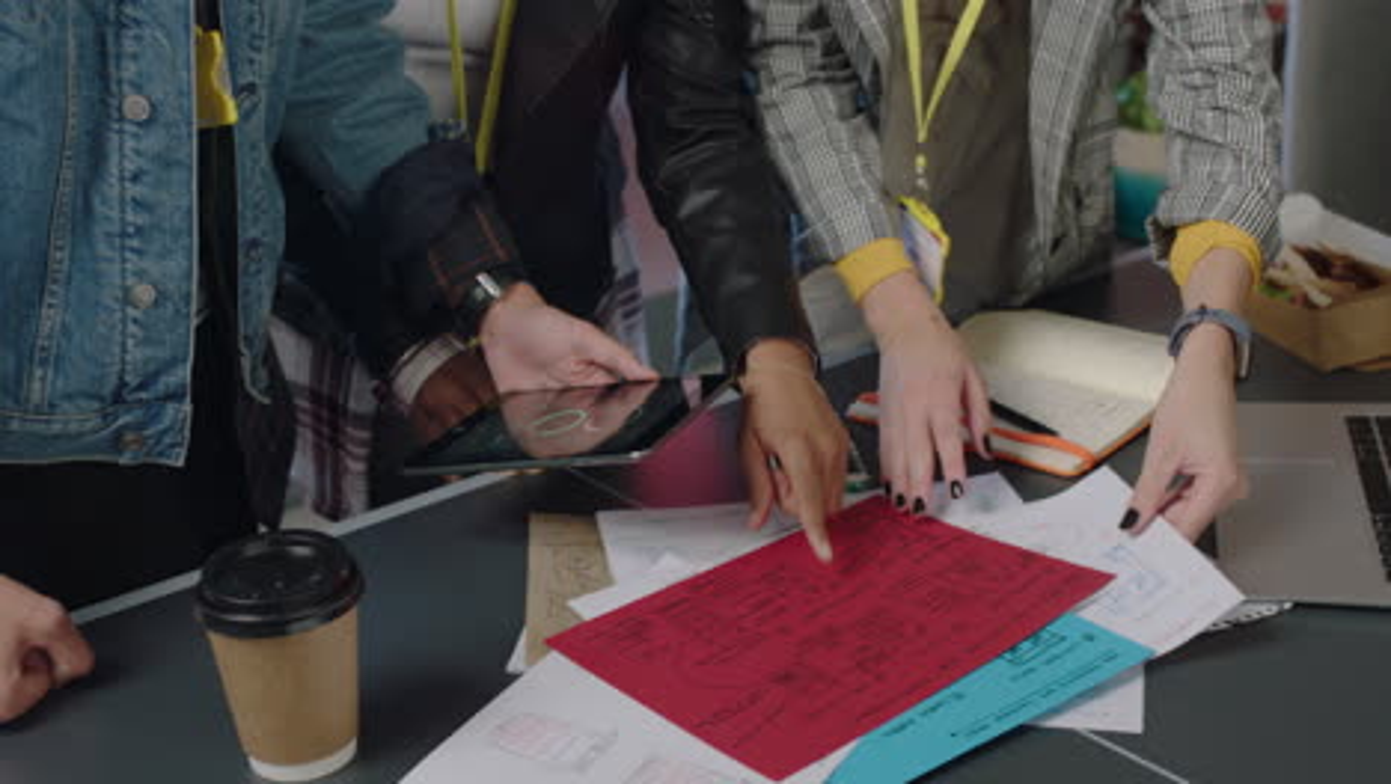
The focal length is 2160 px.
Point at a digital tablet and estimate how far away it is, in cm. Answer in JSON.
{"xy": [569, 426], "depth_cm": 141.5}
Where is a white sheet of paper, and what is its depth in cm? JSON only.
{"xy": [1139, 565], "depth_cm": 138.2}
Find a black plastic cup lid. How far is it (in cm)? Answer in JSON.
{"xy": [277, 586], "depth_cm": 115.6}
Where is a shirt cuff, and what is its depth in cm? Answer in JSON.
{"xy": [1208, 242], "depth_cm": 160.1}
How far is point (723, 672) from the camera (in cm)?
128.4
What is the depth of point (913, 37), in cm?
169.0
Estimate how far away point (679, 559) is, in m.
1.422
